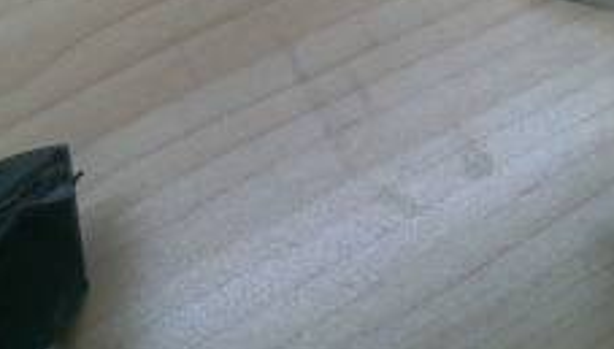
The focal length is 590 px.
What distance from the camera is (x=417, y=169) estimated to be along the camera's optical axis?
10.6 cm

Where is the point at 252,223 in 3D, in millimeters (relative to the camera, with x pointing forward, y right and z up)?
(102, -9, -8)

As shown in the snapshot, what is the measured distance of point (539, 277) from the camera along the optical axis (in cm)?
9.9

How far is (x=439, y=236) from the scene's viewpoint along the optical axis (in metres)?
0.101

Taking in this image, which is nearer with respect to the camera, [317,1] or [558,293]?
[558,293]

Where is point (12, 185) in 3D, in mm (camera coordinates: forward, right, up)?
(73, -37, -1)

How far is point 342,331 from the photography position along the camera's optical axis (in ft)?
0.314

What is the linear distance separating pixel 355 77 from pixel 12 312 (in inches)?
2.80

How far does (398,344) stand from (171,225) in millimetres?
43

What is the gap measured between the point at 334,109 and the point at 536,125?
0.038m

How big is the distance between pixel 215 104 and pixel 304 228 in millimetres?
30

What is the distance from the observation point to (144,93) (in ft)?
0.368

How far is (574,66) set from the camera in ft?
0.375

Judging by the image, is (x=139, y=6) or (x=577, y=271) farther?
(x=139, y=6)

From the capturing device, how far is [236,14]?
0.119 m

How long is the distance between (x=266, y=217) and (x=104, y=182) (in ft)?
0.098

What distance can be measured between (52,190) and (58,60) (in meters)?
0.046

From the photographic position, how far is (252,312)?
0.097 metres

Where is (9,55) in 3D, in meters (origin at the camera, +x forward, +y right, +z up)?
(0.115, -0.060, 0.024)

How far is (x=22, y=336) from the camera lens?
73 millimetres
